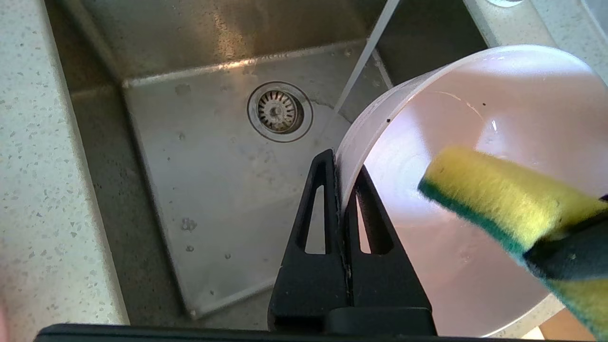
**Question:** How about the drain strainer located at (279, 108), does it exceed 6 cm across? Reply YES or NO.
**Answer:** YES.

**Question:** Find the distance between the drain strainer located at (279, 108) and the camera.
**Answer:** ~54.5 cm.

